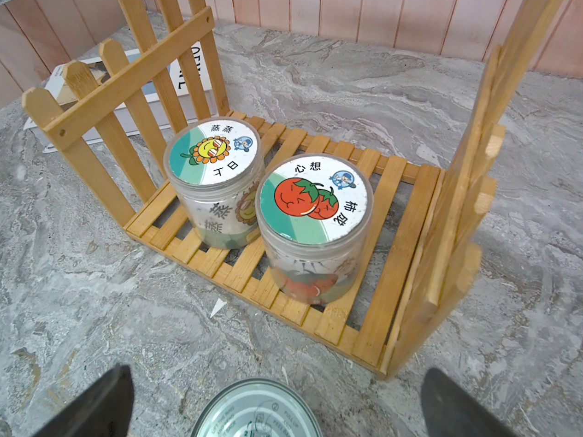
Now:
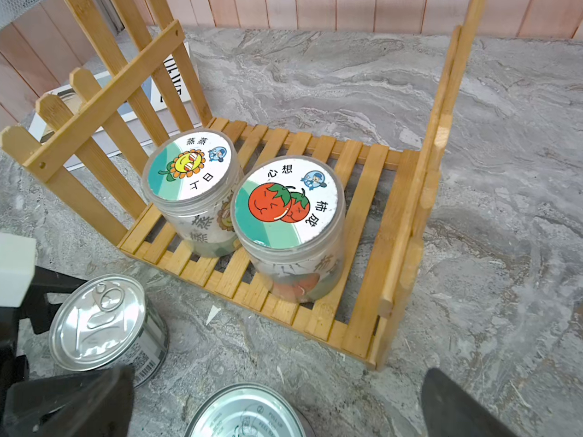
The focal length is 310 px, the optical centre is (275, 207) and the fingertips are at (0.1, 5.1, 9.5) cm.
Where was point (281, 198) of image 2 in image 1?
[309, 194]
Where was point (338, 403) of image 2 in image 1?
[343, 410]
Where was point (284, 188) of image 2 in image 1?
[311, 185]
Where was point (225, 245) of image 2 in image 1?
[237, 237]
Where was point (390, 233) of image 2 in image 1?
[406, 243]
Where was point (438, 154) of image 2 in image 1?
[487, 162]
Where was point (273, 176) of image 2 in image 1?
[300, 171]
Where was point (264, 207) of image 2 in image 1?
[290, 201]
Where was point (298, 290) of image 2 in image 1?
[313, 290]
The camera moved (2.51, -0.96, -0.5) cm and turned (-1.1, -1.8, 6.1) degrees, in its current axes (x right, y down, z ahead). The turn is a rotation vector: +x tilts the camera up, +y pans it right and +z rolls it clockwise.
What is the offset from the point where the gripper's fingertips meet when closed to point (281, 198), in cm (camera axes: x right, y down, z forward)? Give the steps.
Same point in image 1: (309, 194)
Lens distortion: small
Corrected for the turn = (309, 194) rotated by (1.1, 1.8, -6.1) degrees = (317, 184)
Shift in x = 317 − 281 = 36 px
Pixels from centre = 317 − 275 = 42 px
Depth = (focal length × move right − pixels from centre × move ahead) ÷ shift = (310 × 2.51 − 42 × (-0.5)) ÷ 36 = (778.1 − (-21)) ÷ 36 = 799.1 ÷ 36 = 22.2 cm
Right of the camera = (x − centre x) × depth ÷ focal length = (281 − 275) × 22.2 ÷ 310 = 0.4 cm
Down from the camera = (y − centre y) × depth ÷ focal length = (198 − 207) × 22.2 ÷ 310 = -0.6 cm
From the fingertips = (right, down, depth) − fingertips = (0.4, -0.6, 22.2) − (0.1, 5.1, 9.5) = (0.3, -5.7, 12.7) cm
Between the fingers? no
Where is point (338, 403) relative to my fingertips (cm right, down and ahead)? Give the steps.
Same point in image 1: (343, 410)
Lens distortion: small
Corrected for the turn = (343, 410) rotated by (1.1, 1.8, -6.1) degrees = (373, 394)
Shift in x = 373 − 338 = 35 px
Pixels from centre = 373 − 275 = 98 px
Depth = (focal length × move right − pixels from centre × move ahead) ÷ shift = (310 × 2.51 − 98 × (-0.5)) ÷ 35 = (778.1 − (-49)) ÷ 35 = 827.1 ÷ 35 = 23.6 cm
Right of the camera ≈ 4.8 cm
Down from the camera ≈ 14.0 cm
From the fingertips = (right, down, depth) − fingertips = (4.8, 14.0, 23.6) − (0.1, 5.1, 9.5) = (4.7, 8.9, 14.1) cm
Between the fingers? no
